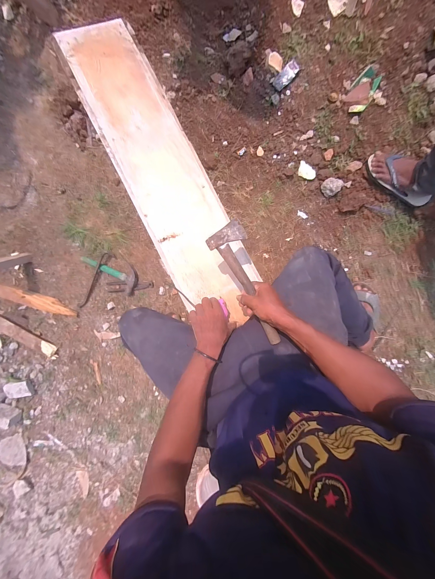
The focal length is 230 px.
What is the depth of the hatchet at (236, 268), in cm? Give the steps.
Endpoints: (212, 234), (280, 340)
Physical span ≈ 29.0 cm
Apparent span = sqrt((280 - 212)^2 + (340 - 234)^2) = 126 px
Depth = focal length * physical span / apparent span = 230 * 29.0 / 126 = 52.9 cm
